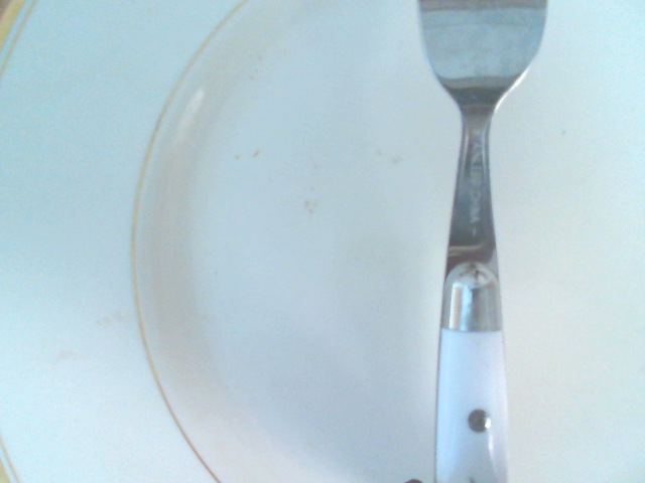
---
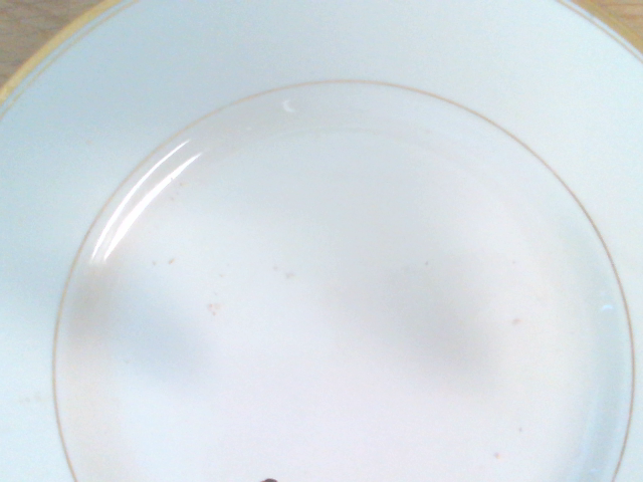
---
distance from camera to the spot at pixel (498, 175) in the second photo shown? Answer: 7.5 in
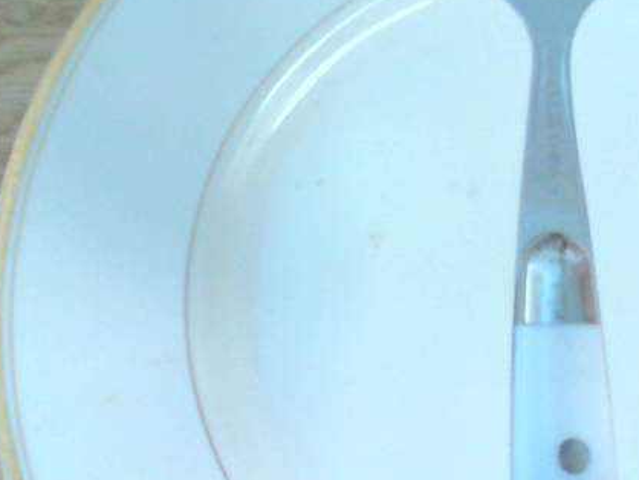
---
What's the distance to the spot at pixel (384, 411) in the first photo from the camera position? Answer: 6.4 in
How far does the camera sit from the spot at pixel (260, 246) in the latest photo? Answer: 8.9 in
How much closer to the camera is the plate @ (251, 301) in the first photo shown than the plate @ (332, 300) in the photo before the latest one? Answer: 1.1 in
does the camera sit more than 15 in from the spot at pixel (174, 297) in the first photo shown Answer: no
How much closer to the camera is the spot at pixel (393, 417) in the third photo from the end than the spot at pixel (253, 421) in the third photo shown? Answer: 2.2 in
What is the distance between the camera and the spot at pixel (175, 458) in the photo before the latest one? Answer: 7.3 in
